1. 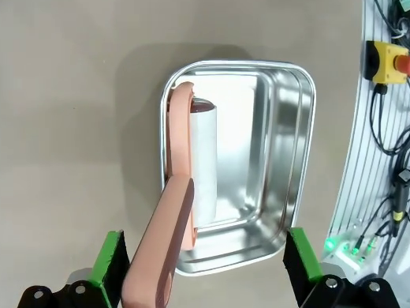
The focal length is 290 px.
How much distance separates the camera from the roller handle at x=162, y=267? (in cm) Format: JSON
{"result_cm": 11.9}
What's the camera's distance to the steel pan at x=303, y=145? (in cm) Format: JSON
{"result_cm": 24.1}
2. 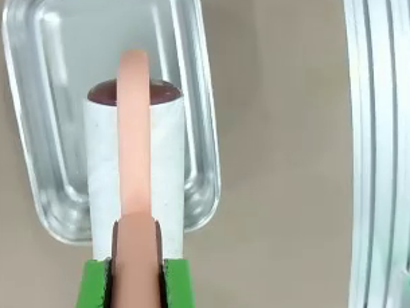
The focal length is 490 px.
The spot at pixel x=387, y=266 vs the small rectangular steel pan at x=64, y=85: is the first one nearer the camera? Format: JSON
{"result": false}
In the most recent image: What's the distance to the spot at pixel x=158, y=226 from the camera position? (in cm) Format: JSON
{"result_cm": 15.7}
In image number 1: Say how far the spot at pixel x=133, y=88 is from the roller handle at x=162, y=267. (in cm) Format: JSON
{"result_cm": 15.6}
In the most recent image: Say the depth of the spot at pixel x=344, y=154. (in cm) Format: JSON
{"result_cm": 39.5}
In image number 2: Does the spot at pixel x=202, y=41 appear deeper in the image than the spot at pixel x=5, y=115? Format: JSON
{"result": false}
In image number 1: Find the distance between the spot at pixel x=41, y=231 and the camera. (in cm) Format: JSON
{"result_cm": 24.0}
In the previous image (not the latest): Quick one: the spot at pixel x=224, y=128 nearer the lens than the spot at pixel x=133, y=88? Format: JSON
{"result": false}
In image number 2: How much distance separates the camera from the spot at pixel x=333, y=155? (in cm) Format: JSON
{"result_cm": 39.5}
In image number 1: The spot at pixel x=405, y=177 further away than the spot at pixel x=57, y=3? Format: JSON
{"result": true}
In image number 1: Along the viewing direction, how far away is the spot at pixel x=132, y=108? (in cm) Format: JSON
{"result_cm": 23.3}
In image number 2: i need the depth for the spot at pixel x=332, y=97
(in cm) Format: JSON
{"result_cm": 38.2}
